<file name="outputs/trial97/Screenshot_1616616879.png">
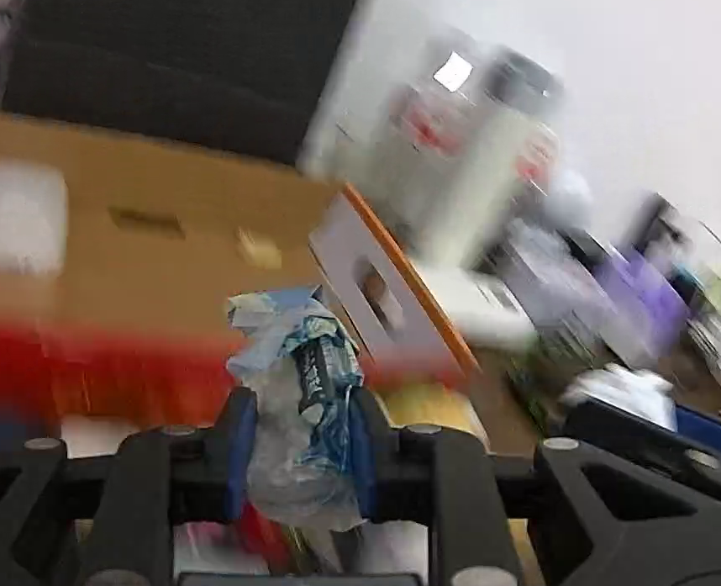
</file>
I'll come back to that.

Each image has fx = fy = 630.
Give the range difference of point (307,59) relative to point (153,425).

16 cm.

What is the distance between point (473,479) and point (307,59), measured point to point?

44 cm.

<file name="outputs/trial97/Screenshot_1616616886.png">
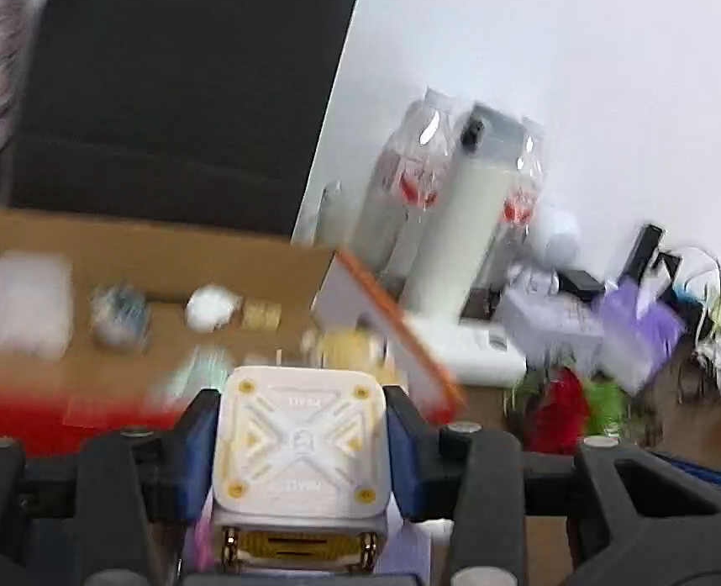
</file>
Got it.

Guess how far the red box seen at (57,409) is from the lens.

29 cm.

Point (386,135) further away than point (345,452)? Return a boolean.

True

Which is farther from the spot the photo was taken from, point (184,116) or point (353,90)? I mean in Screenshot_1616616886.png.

Point (353,90).

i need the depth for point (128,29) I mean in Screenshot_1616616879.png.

41 cm.

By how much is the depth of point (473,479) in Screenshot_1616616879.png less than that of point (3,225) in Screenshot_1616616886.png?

35 cm.

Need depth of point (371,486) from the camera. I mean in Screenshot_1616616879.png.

10 cm.

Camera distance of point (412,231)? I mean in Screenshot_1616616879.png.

60 cm.

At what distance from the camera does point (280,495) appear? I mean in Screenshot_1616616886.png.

11 cm.

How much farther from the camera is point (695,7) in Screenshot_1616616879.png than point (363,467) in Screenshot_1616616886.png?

54 cm.

